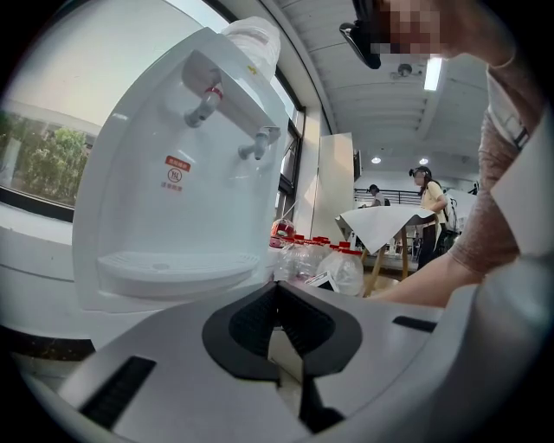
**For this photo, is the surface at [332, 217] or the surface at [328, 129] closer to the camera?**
The surface at [332, 217]

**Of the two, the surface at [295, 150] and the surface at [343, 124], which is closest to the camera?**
The surface at [295, 150]

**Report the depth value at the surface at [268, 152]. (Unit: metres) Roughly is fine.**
0.3 m

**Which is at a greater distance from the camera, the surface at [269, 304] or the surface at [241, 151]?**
The surface at [241, 151]

